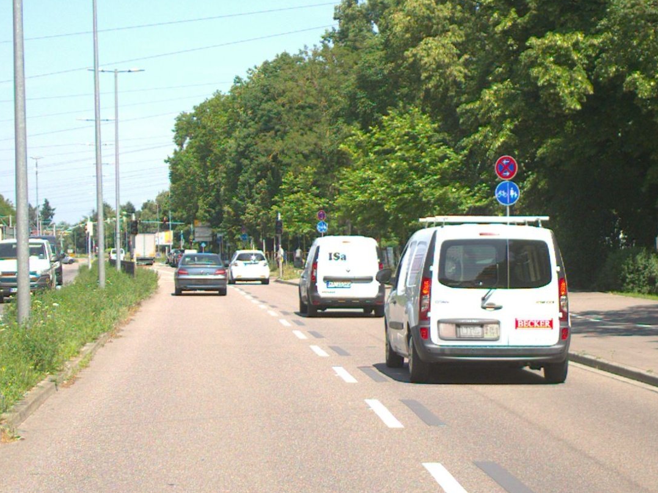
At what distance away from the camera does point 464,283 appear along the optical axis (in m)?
22.2

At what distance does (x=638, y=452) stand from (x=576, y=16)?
139 ft

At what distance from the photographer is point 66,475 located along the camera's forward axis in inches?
548

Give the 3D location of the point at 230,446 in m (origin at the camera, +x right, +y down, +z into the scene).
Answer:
(-0.75, 1.51, 15.81)

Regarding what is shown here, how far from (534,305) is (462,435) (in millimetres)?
5689

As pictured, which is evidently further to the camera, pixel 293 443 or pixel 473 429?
pixel 473 429

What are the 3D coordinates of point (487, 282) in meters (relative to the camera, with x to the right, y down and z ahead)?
(1.69, 0.38, 22.38)

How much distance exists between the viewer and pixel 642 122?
2241 inches

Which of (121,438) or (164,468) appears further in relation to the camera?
(121,438)

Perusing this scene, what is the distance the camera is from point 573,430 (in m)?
17.2

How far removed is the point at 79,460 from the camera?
14887mm

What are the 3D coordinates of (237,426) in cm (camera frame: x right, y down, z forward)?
(-77, 150, 1758)

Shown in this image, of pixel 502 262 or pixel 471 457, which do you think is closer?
pixel 471 457

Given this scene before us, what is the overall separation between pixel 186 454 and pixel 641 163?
161 ft

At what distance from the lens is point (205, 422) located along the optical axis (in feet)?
58.5

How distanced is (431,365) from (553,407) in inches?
127

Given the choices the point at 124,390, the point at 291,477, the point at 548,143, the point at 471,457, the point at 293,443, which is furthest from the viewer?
the point at 548,143

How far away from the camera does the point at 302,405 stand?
64.6 ft

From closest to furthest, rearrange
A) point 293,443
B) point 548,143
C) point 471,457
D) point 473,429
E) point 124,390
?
point 471,457, point 293,443, point 473,429, point 124,390, point 548,143

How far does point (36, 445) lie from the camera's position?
15.9 meters

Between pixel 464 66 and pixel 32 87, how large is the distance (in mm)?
53111

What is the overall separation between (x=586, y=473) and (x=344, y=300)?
31.0 metres

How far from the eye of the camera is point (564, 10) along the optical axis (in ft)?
198
